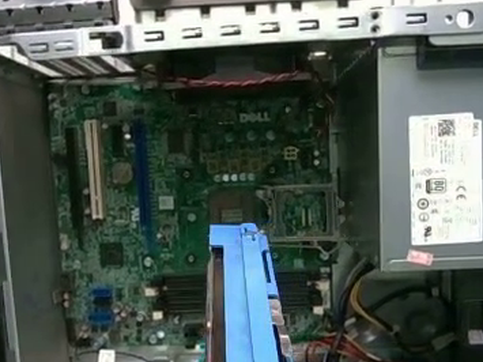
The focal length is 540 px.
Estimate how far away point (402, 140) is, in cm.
32.1
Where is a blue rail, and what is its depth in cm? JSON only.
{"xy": [251, 332], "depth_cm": 17.1}
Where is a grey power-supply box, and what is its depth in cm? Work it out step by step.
Pixel: (445, 169)
Opposite edges: (426, 63), (434, 269)
Size in pixels = sqrt((434 - 426)^2 + (269 - 63)^2) = 206 px
Actual size ≈ 12.3 cm
Depth = focal length * actual size / size in pixels = 540 * 12.3 / 206 = 32.2 cm
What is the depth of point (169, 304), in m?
0.481
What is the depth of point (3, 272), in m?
0.336
